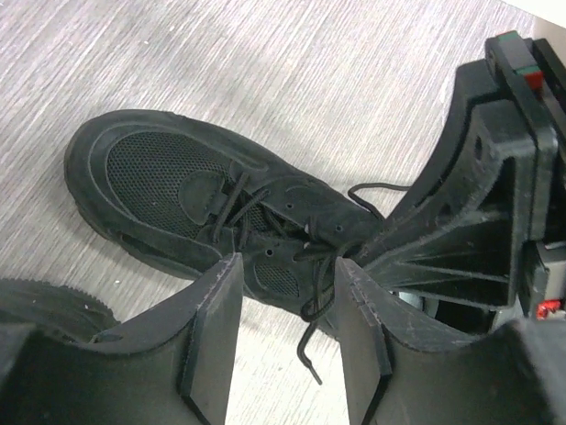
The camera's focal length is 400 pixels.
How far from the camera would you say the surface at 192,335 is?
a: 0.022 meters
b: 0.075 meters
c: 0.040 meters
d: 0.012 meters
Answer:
b
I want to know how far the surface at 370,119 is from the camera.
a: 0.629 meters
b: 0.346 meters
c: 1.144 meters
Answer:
b
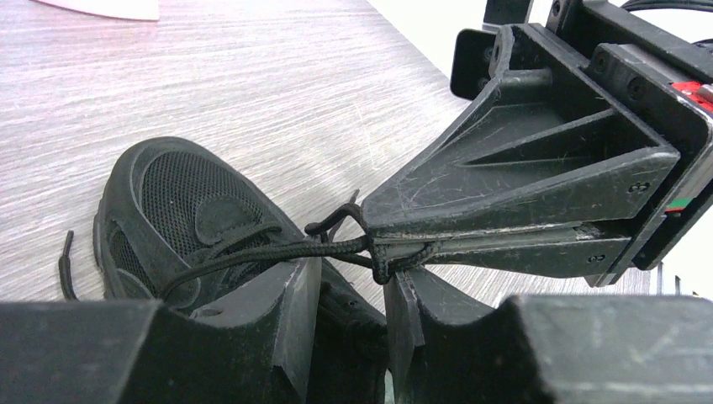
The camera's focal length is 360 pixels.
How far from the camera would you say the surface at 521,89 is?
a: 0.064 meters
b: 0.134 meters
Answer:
b
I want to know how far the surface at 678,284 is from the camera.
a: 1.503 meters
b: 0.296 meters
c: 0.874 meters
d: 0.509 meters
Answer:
d
